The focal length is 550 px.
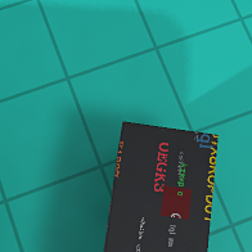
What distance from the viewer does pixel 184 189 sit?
0.249 metres

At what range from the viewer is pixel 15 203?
0.297 meters

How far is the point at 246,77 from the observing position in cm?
32.4

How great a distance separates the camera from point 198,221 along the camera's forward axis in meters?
0.246

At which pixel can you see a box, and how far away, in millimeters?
[158, 220], 245 millimeters
